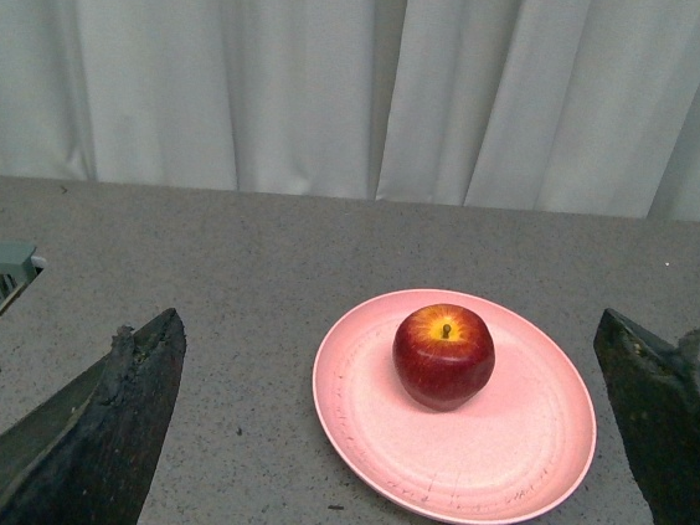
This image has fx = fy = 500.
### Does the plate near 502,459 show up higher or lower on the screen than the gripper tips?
Lower

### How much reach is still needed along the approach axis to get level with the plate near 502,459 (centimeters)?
15.8 centimeters

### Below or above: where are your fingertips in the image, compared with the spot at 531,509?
Above

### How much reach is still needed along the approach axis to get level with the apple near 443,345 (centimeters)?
20.4 centimeters

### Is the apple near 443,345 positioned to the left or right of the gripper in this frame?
Right

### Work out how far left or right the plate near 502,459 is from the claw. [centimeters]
Right: 11.3 centimeters

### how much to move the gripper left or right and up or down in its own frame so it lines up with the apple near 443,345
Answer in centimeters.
Right: 6.9 centimeters; down: 19.4 centimeters

